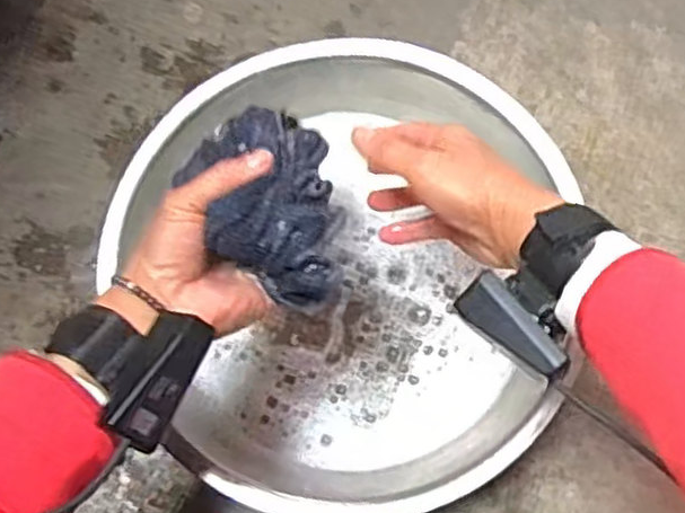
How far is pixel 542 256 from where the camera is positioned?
16.89 inches

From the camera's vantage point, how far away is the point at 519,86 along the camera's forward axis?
77.2 cm

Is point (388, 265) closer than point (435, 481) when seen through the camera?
No

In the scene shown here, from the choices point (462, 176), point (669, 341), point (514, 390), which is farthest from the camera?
point (514, 390)

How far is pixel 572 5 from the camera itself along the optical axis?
79.8 cm

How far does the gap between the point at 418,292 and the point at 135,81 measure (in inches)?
14.02

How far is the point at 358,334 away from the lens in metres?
0.679

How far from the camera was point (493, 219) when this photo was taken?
0.457 meters

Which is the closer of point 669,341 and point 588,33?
point 669,341

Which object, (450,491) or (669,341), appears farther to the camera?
(450,491)

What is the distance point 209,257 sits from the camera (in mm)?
489

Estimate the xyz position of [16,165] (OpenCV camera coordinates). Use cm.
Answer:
(-30.7, -8.6, 77.4)

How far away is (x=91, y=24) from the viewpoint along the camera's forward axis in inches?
32.10

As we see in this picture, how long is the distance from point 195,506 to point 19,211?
31.8 centimetres

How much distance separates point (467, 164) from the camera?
467 millimetres

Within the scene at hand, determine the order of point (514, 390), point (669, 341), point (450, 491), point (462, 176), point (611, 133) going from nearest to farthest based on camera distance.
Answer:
point (669, 341), point (462, 176), point (450, 491), point (514, 390), point (611, 133)

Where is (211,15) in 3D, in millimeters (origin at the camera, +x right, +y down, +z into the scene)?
(-130, -241, 809)

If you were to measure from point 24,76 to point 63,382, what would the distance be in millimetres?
478

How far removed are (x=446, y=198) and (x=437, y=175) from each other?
0.050 ft

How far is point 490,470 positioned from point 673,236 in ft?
0.969

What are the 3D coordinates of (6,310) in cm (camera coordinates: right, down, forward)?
(-30.3, 4.9, 74.4)

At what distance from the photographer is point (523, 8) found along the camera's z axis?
0.795 meters

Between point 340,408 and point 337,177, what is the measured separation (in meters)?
0.201
